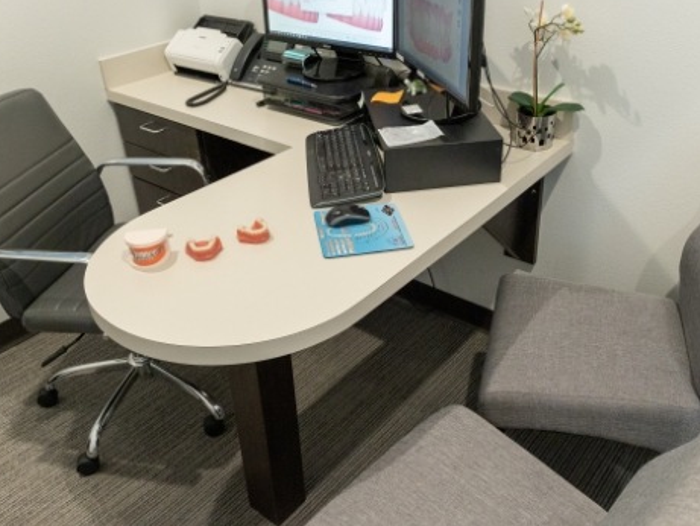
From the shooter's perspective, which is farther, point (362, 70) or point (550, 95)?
point (362, 70)

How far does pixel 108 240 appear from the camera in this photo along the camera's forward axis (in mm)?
1425

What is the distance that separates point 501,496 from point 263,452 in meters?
0.60

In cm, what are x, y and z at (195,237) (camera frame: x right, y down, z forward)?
(-32, -5, 141)

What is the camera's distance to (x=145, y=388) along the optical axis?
2.18 m

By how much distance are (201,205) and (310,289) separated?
442mm

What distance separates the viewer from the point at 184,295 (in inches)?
48.6

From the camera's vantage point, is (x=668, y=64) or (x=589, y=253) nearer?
(x=668, y=64)

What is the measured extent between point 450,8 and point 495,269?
98cm

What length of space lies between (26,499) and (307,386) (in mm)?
825

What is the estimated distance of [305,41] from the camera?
2128 mm

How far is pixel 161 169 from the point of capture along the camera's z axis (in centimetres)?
234

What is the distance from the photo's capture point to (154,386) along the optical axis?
7.17 ft

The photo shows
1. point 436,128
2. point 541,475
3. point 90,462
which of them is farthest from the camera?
point 90,462

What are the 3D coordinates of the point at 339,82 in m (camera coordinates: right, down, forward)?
(-0.03, -0.56, 2.05)

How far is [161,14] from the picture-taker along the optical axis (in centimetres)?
249

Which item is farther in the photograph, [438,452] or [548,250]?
[548,250]

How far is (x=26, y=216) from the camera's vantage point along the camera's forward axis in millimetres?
1818

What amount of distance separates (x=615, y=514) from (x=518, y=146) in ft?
3.49

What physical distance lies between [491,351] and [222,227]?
0.68 meters

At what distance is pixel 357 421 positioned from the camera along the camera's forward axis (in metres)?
2.01

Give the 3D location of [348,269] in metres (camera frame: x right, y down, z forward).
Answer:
(0.00, 0.01, 1.28)

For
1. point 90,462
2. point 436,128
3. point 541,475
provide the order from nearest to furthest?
point 541,475 → point 436,128 → point 90,462
